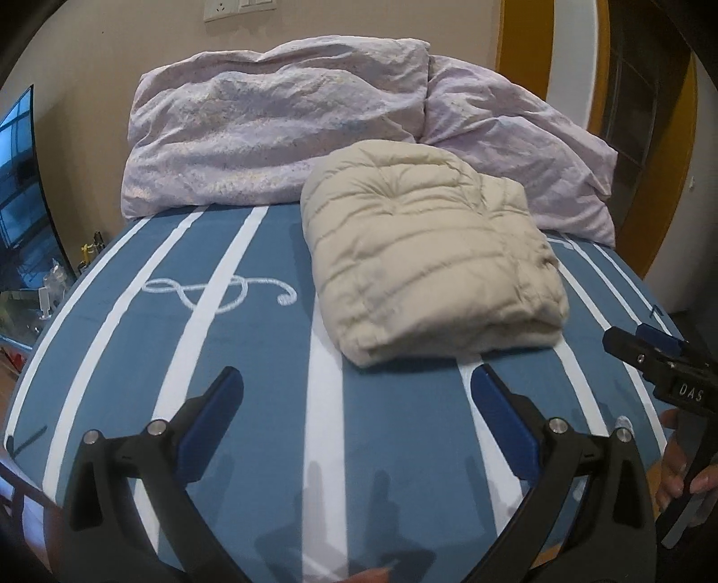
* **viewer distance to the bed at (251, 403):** 19.5 cm
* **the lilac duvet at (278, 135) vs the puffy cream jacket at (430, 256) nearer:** the puffy cream jacket
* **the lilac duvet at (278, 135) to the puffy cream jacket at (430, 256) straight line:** 37.9 cm
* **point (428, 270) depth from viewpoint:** 21.0 cm
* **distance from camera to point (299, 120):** 41.3 cm
